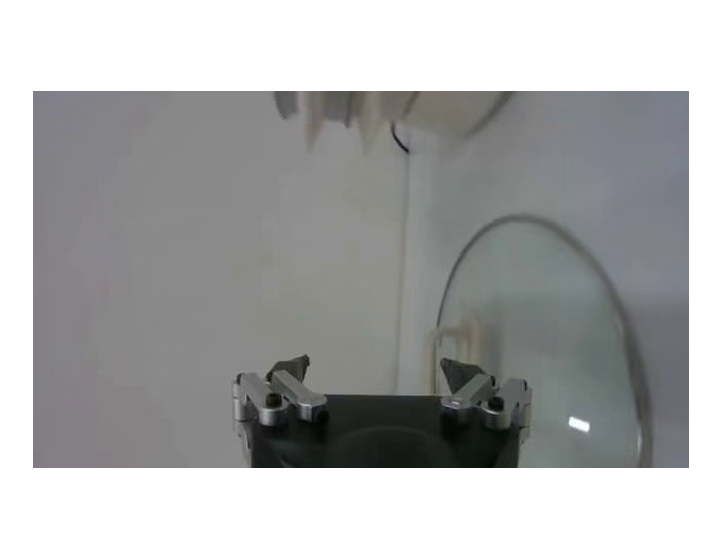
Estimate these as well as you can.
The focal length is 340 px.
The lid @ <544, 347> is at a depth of 25.5 cm.
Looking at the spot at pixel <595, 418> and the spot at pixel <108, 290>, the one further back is the spot at pixel <108, 290>.
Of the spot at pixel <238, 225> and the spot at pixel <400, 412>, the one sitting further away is the spot at pixel <238, 225>.
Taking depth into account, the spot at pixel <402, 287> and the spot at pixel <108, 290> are 52.3 cm apart.
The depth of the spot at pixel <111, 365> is 58.0 cm.
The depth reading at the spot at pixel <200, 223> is 60.3 cm.
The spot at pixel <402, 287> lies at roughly 63.9 cm from the camera.
